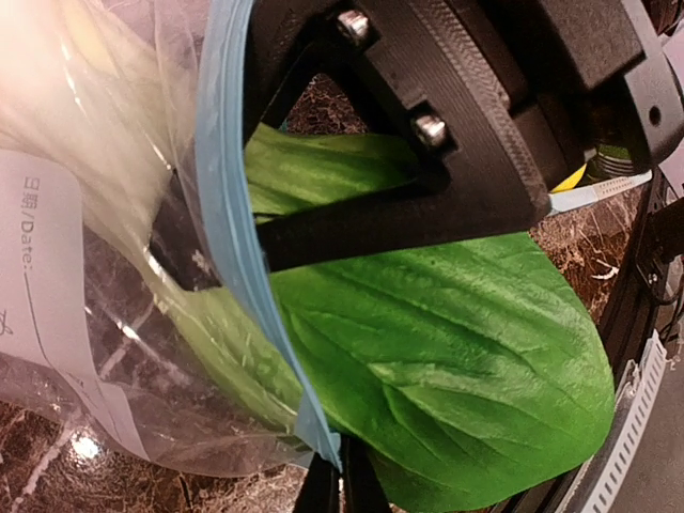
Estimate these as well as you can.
- estimated depth of the zipper near (227, 203): 6.7 cm
- camera depth of the zip-top bag near (96, 406): 14.1 cm
- viewer distance to the spot at pixel (247, 82): 6.4 cm
